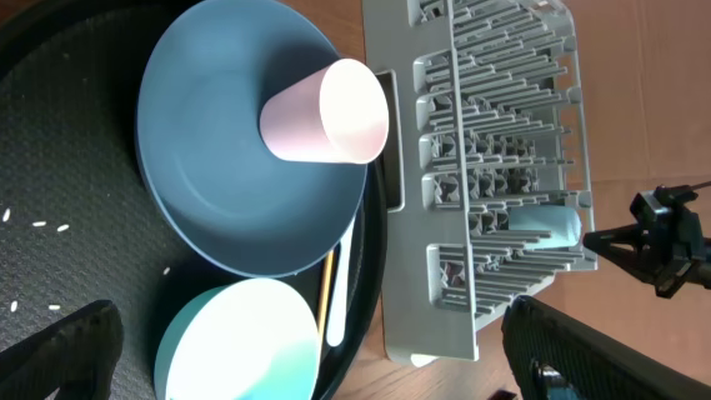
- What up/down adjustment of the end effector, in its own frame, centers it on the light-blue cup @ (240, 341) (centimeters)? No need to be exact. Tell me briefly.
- Go 18 cm down.
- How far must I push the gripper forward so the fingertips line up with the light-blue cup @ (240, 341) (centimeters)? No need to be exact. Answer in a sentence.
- In the gripper's forward direction, the gap from the tips to the light-blue cup @ (240, 341) measures 15 cm.
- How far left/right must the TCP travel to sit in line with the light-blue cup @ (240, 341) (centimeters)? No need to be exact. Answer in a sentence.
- The horizontal offset in the image from the tool tip to the light-blue cup @ (240, 341) is 6 cm to the left.
